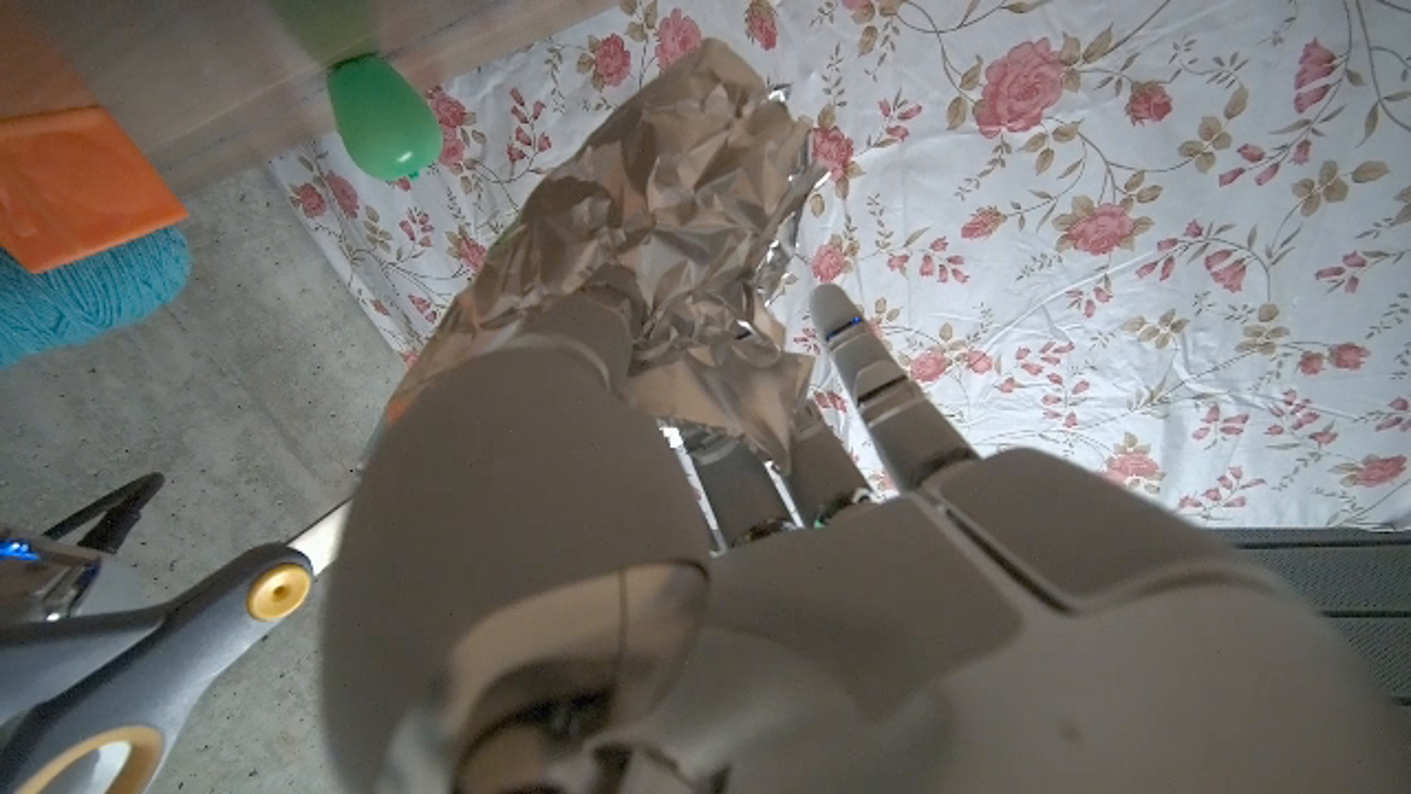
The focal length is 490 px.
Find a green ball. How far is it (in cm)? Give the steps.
Pixel: (389, 129)
Opposite edges: (343, 136), (420, 97)
Size in pixels = sqrt((420 - 343)**2 + (136 - 97)**2) = 86 px
Actual size ~ 6.1 cm
Depth = focal length * actual size / size in pixels = 490 * 6.1 / 86 = 34.8 cm
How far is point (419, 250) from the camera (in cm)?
83.4
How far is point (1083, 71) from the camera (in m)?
0.504
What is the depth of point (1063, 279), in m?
0.617
